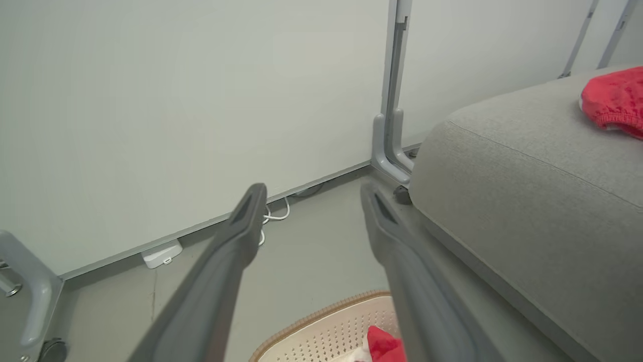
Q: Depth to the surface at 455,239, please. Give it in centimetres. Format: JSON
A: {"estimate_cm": 51.1}
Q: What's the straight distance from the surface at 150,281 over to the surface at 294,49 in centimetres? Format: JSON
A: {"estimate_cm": 68.2}
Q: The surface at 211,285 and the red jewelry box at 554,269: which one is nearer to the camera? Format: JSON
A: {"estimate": null}
